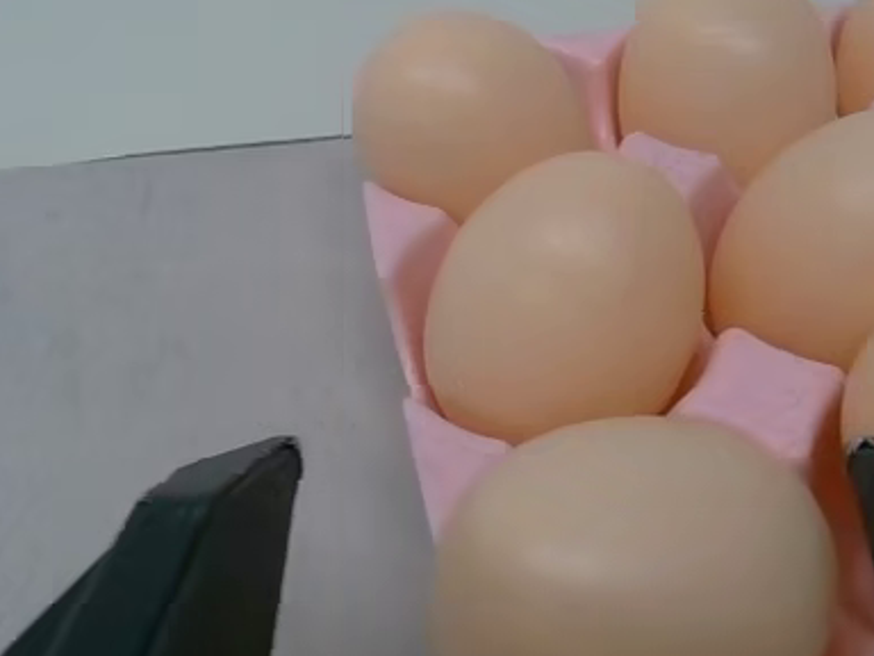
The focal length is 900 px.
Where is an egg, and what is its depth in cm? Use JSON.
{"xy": [460, 101], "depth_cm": 13.7}
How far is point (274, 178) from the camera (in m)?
0.184
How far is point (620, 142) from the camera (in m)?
0.159
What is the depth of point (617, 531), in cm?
8.6
